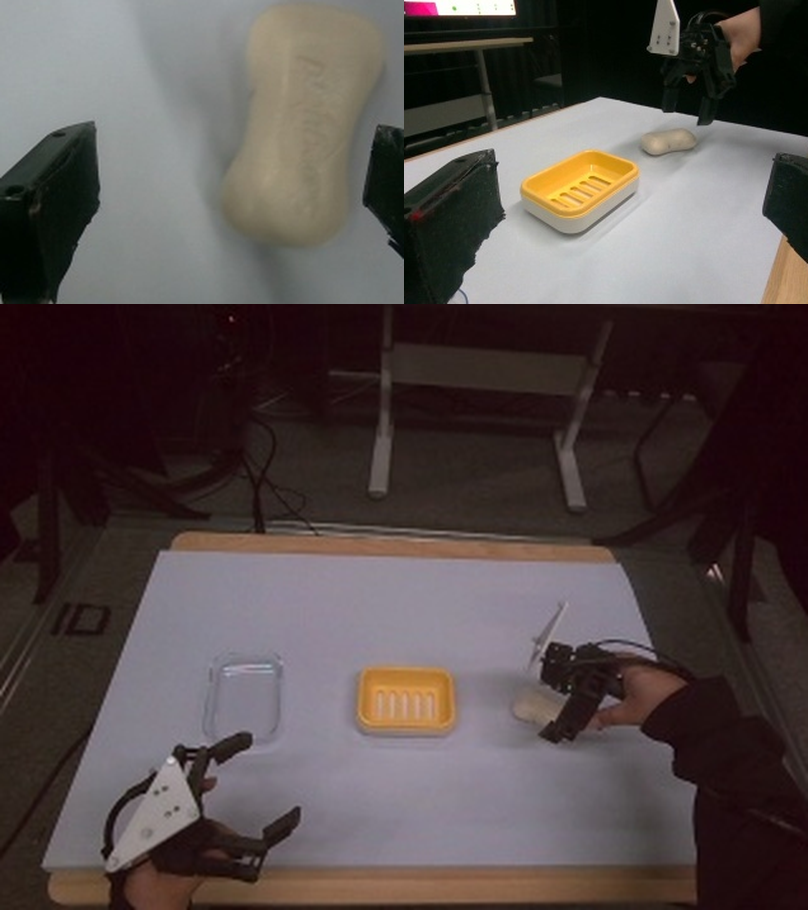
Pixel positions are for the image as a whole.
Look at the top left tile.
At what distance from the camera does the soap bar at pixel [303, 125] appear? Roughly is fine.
130 millimeters.
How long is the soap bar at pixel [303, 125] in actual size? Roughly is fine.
91 millimeters.
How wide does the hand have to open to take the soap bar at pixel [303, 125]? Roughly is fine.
39 millimeters.
